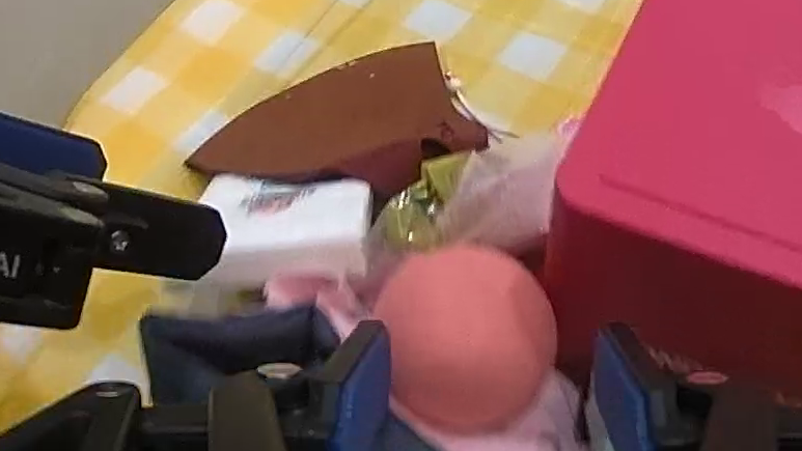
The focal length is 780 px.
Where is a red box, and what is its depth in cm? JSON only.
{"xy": [775, 185], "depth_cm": 18.3}
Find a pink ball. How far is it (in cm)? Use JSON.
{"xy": [469, 320], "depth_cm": 20.0}
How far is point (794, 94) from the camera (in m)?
0.203
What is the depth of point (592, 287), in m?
0.202
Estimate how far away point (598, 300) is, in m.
0.204
